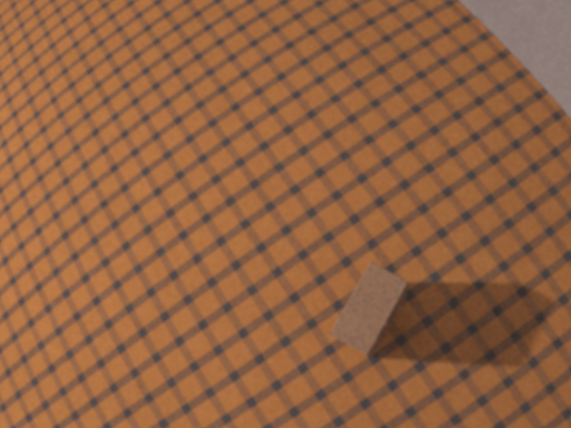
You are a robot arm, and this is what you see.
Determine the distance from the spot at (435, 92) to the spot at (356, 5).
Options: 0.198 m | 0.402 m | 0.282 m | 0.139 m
0.139 m
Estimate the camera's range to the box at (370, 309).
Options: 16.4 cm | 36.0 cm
36.0 cm
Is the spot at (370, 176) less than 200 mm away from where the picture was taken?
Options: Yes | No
No
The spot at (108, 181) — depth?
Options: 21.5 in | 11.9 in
21.5 in
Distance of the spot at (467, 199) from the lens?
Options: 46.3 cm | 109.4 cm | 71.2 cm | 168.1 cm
46.3 cm
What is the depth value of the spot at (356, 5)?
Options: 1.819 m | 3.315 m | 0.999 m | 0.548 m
0.548 m
